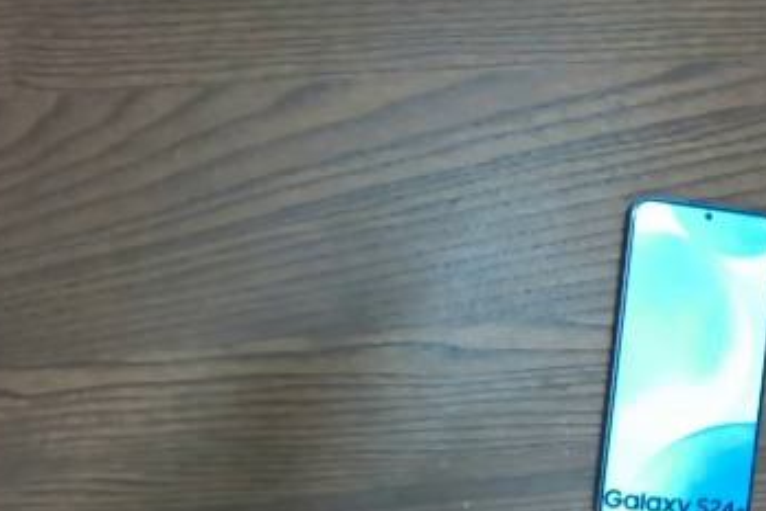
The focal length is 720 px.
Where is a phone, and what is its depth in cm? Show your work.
Pixel: (703, 248)
Endpoints: (612, 360), (765, 377)
Apparent size = sqrt((765 - 612)^2 + (377 - 360)^2) = 154 px
Actual size ≈ 7.5 cm
Distance from the camera = focal length * actual size / apparent size = 720 * 7.5 / 154 = 35.1 cm
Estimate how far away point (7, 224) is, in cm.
31.7
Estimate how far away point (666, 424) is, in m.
0.34
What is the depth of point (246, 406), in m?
0.33
